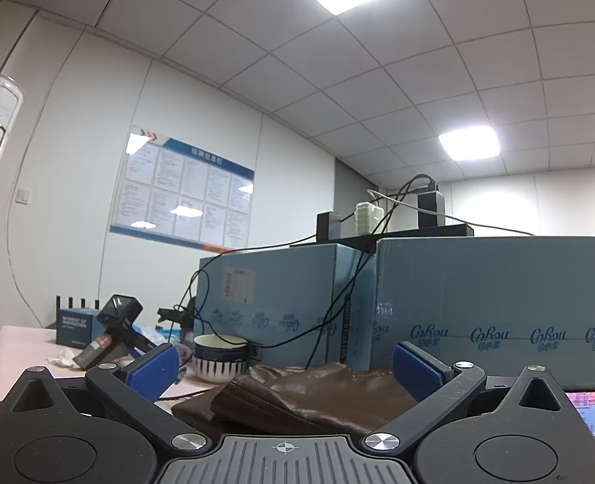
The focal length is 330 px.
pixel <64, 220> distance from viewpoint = 1.69 m
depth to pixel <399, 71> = 2.19 m
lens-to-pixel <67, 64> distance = 1.63 m
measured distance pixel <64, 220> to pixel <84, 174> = 0.33 m
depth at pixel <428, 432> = 0.06 m
